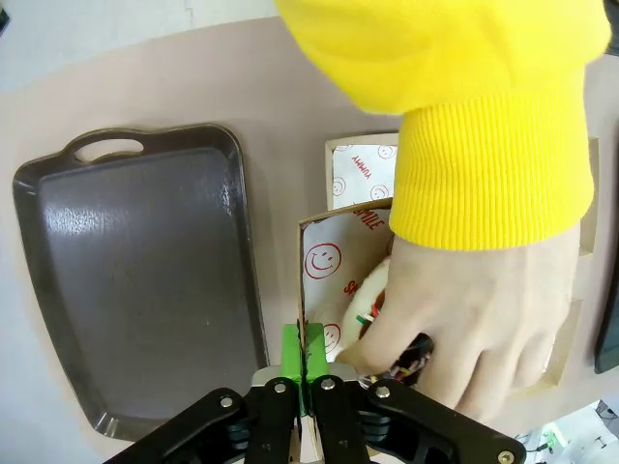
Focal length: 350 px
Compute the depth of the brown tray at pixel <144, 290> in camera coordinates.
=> approximately 35.6 cm
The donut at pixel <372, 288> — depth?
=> approximately 15.1 cm
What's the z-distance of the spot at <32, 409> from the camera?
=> approximately 41.9 cm
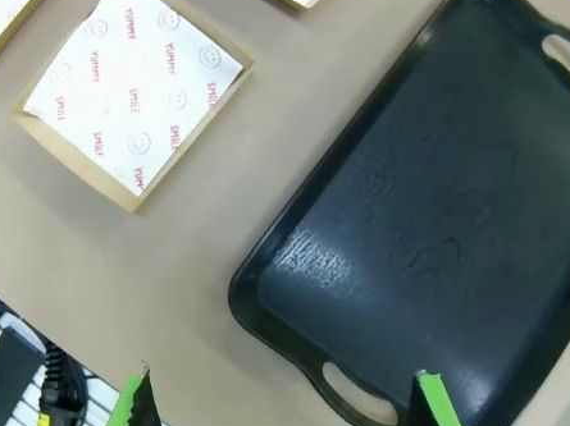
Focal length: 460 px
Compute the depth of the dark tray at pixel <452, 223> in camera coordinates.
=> approximately 37.6 cm
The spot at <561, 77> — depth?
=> approximately 40.0 cm
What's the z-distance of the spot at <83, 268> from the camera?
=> approximately 34.2 cm
